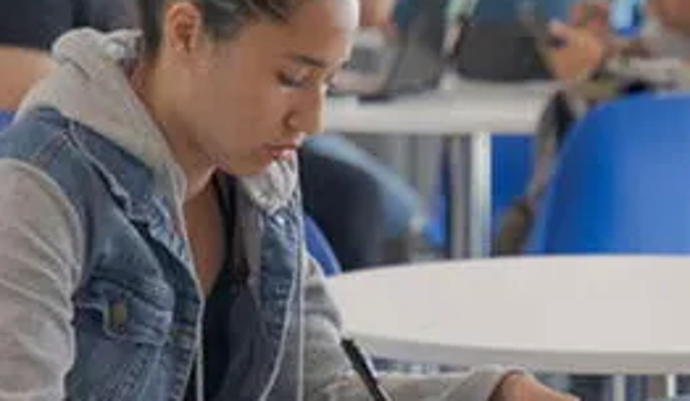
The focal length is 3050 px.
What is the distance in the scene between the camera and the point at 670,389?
11.3ft

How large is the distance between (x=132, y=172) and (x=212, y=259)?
0.56 feet

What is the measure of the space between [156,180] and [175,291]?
90mm

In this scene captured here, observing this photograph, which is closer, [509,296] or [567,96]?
[509,296]

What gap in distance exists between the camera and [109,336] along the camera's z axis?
2350 mm

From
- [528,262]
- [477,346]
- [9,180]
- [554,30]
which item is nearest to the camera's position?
[9,180]

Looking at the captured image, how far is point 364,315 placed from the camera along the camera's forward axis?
331 cm

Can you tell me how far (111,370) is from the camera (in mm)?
2358

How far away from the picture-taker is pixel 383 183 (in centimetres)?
639

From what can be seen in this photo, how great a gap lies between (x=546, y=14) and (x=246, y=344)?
4.10 metres

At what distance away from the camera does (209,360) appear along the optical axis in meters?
2.51

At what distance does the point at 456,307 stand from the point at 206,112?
3.51ft

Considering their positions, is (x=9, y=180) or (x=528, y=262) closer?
(x=9, y=180)

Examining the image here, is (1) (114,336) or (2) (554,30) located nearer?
(1) (114,336)

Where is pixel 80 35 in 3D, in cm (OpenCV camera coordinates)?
(-21, -13, 240)

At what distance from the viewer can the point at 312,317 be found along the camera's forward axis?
2.62 meters

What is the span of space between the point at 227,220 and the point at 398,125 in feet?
9.45

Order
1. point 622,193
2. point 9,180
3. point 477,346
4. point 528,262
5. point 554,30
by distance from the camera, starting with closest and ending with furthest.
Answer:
point 9,180 < point 477,346 < point 528,262 < point 622,193 < point 554,30

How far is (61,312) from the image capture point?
227 centimetres

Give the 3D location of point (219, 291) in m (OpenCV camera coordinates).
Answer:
(-0.10, 0.07, 2.51)

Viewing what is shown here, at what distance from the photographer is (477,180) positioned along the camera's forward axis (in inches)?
229

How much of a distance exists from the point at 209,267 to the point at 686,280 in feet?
4.16

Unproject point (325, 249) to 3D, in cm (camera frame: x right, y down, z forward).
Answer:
(-2, 5, 343)
